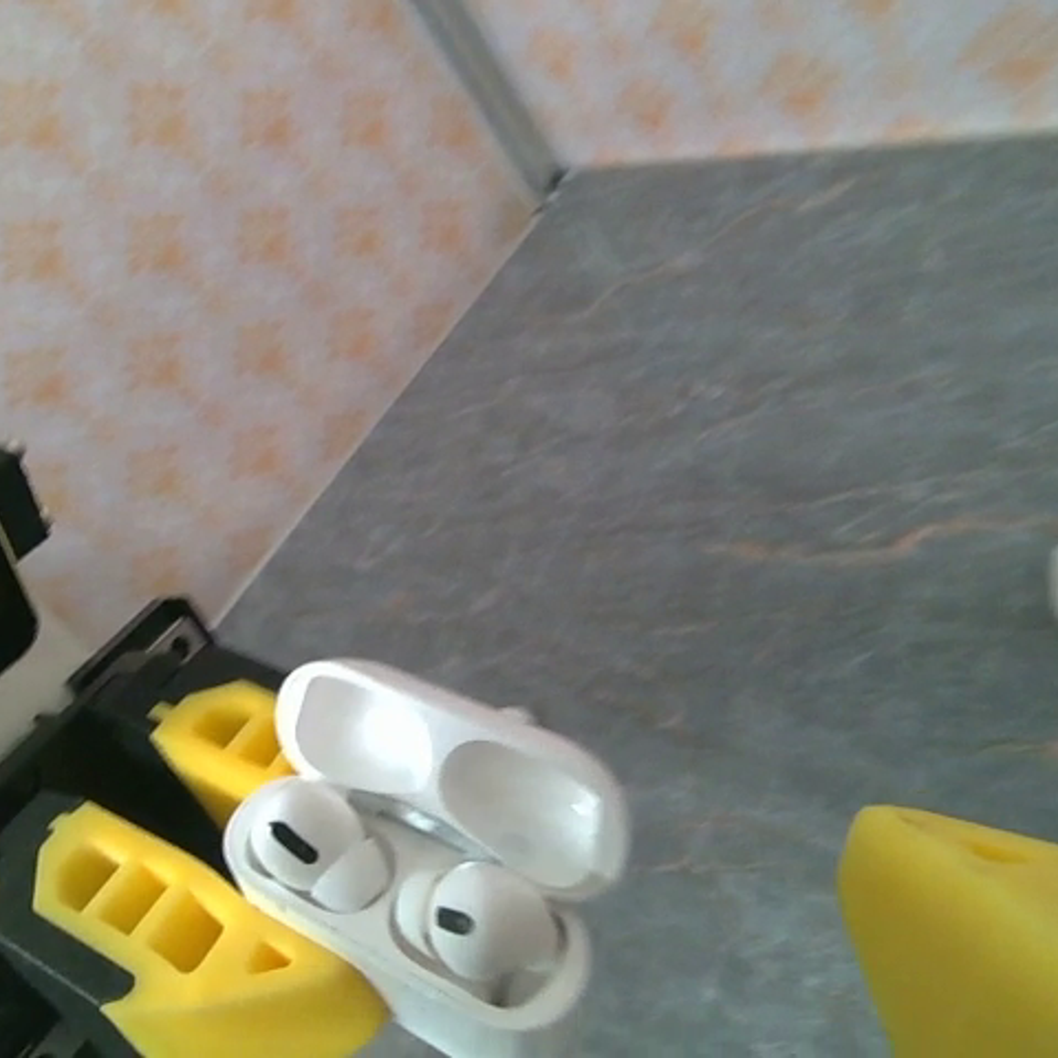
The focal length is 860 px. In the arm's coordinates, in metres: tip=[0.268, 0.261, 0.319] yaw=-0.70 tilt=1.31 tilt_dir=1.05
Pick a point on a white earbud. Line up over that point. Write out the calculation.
White earbud: pixel (309, 843)
Spot straight below the gripper: (594, 961)
Gap right in the image ~ -0.031 m
Gap up in the image ~ 0.016 m
Image right, in the arm's axes = (cos(yaw), sin(yaw)) = (cos(-0.70), sin(-0.70)) = (0.765, -0.644)
Image up, in the arm's axes = (-sin(yaw), cos(yaw)) = (0.644, 0.765)
Move = gap right * image right + gap up * image up = -0.031 * (0.765, -0.644) + 0.016 * (0.644, 0.765) = (-0.013, 0.032) m
Target = tip + move = (0.268, 0.261) + (-0.013, 0.032) = (0.255, 0.293) m
Length of the move = sqrt((-0.013)**2 + 0.032**2) = 0.035 m
Already lined up (within 0.02 m)? 0.035 >= 0.02, so no
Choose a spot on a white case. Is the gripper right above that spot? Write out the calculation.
White case: pixel (452, 781)
Spot straight below the gripper: (594, 961)
Gap right in the image ~ -0.009 m
Gap up in the image ~ 0.022 m
Image right, in the arm's axes = (cos(yaw), sin(yaw)) = (cos(-0.70), sin(-0.70)) = (0.765, -0.644)
Image up, in the arm's axes = (-sin(yaw), cos(yaw)) = (0.644, 0.765)
Move = gap right * image right + gap up * image up = -0.009 * (0.765, -0.644) + 0.022 * (0.644, 0.765) = (0.007, 0.023) m
Target = tip + move = (0.268, 0.261) + (0.007, 0.023) = (0.275, 0.284) m
Length of the move = sqrt(0.007**2 + 0.023**2) = 0.024 m
Lined up (within 0.02 m)? 0.024 >= 0.02, so no
